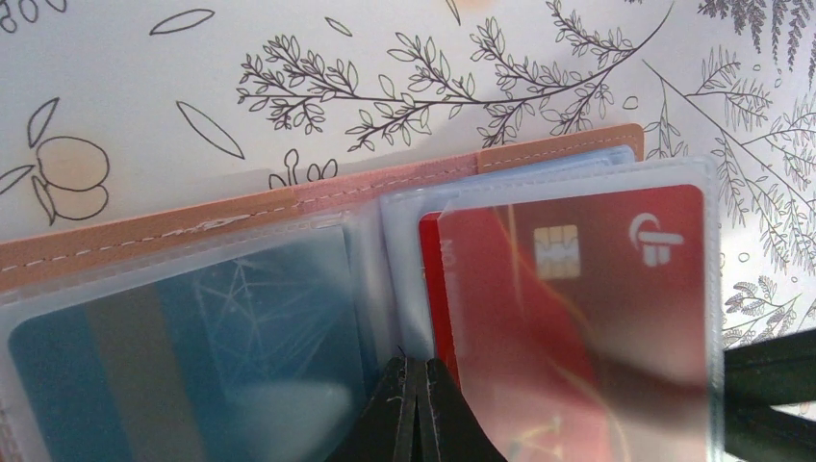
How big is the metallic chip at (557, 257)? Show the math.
True span ≈ 1.1 cm
Opposite edges: (555, 226), (559, 278)
Span in pixels = sqrt((559 - 555)^2 + (278 - 226)^2) = 52 px
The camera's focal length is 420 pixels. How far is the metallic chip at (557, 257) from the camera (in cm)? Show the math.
Depth = focal length * true span / span in pixels = 420 * 1.1 / 52 = 8.9 cm
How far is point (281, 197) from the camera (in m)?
0.081
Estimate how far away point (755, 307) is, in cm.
17.3
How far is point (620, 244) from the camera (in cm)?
8.4
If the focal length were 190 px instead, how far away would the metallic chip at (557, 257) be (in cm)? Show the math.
Depth = focal length * true span / span in pixels = 190 * 1.1 / 52 = 4.0 cm
